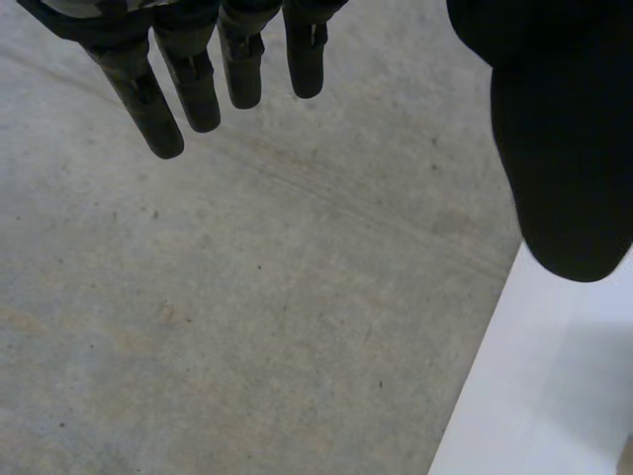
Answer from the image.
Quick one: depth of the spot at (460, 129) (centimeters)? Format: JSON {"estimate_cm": 56.6}
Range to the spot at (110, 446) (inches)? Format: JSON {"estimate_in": 20.4}
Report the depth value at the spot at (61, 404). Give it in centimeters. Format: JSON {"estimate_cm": 52.7}
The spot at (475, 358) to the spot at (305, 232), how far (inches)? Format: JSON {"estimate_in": 11.4}
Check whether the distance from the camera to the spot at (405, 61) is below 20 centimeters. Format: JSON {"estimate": false}
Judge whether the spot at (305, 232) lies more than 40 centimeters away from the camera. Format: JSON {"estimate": true}
